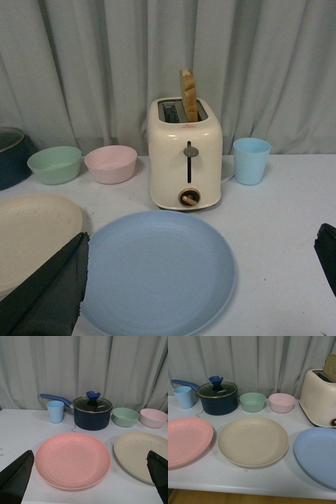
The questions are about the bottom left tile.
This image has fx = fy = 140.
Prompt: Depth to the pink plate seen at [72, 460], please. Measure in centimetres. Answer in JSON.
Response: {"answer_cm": 43.4}

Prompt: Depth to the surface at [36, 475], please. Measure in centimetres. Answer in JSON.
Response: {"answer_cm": 38.1}

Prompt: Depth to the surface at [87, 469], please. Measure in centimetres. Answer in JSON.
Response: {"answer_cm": 40.8}

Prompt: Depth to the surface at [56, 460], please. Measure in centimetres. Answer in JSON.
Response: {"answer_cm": 42.8}

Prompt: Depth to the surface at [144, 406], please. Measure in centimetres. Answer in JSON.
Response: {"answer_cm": 71.9}

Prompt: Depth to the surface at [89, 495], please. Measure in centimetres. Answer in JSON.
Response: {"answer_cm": 34.5}

